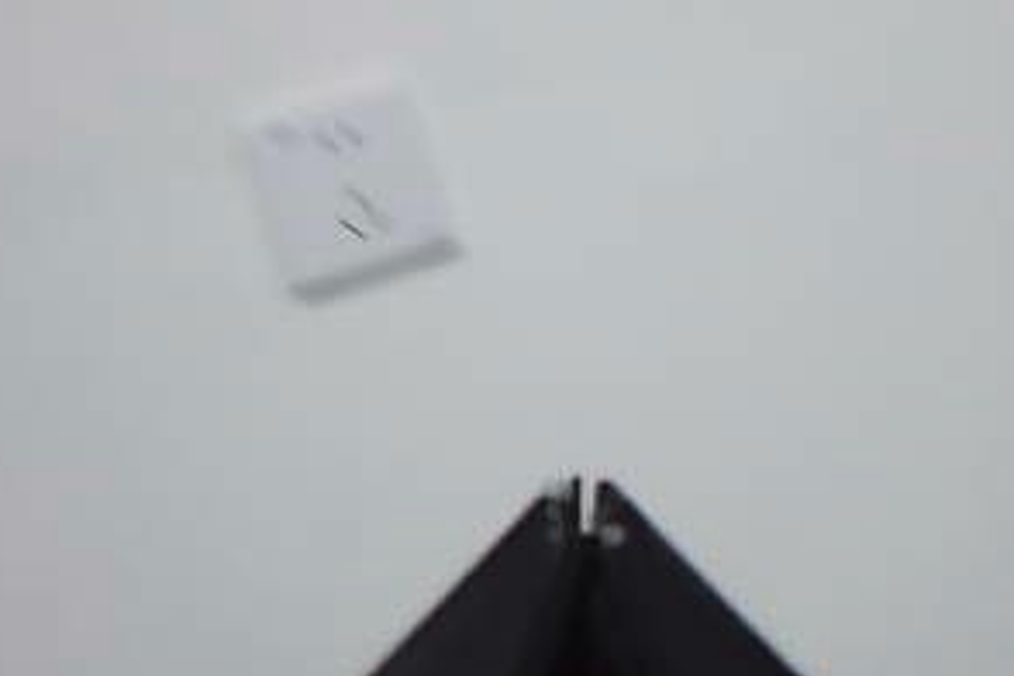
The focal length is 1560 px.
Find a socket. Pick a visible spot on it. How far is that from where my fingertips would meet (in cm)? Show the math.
Where the fingertips would meet: at (593, 595), depth: about 12.3 cm
Socket: at (350, 187), depth: about 76.3 cm
Forward = object depth - fingertip depth = 76.3 - 12.3 = 64.0 cm
Right of the fingertips: about -11.4 cm
Down from the fingertips: about -4.5 cm
Distance = sqrt(forward^2 + right^2 + down^2) = sqrt(64.0^2 + (-11.4)^2 + (-4.5)^2) = 65.2 cm
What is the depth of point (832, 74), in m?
0.814
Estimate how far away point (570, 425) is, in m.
0.797
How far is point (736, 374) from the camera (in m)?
0.813
